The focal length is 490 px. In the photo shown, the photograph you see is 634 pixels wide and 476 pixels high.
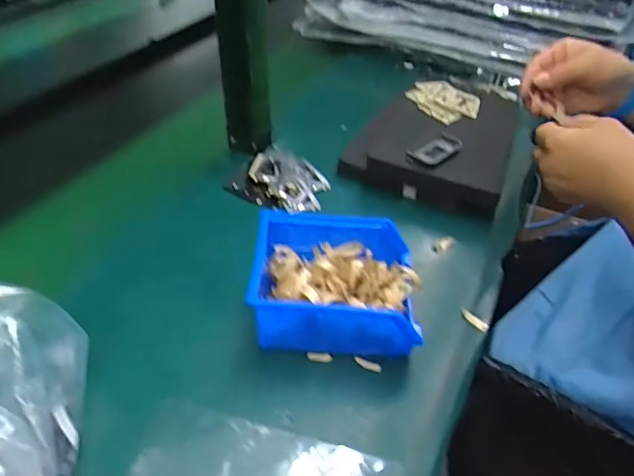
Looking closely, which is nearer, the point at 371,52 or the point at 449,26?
the point at 449,26

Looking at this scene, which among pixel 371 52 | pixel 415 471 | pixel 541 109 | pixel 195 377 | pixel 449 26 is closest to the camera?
pixel 415 471

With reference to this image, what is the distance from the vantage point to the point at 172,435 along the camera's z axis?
1.197 ft

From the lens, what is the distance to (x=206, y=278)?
0.473 metres

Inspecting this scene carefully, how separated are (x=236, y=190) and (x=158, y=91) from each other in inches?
15.97

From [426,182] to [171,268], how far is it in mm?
297

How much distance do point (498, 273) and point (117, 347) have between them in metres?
0.368

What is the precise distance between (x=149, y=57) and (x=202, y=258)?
52.8 cm

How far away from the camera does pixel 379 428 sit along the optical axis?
36.9 cm

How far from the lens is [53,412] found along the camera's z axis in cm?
33.2

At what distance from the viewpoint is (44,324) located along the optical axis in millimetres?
335

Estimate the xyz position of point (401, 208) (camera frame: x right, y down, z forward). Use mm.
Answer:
(101, -36, 592)

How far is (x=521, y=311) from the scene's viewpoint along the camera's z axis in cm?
68.2

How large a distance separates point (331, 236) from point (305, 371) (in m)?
0.121

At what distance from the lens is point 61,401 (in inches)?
13.41

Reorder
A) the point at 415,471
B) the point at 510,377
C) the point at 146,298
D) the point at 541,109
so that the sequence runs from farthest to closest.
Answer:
the point at 510,377 → the point at 541,109 → the point at 146,298 → the point at 415,471

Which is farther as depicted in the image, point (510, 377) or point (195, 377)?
point (510, 377)

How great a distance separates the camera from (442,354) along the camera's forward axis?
1.398ft

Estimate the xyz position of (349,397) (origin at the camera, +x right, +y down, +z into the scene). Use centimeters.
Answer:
(2.6, 12.7, 39.4)

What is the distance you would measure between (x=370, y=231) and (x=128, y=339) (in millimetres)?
226

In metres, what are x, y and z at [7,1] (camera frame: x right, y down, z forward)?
(-0.662, -0.506, 1.061)

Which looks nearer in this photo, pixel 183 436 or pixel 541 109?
pixel 183 436

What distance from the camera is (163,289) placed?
1.505 ft
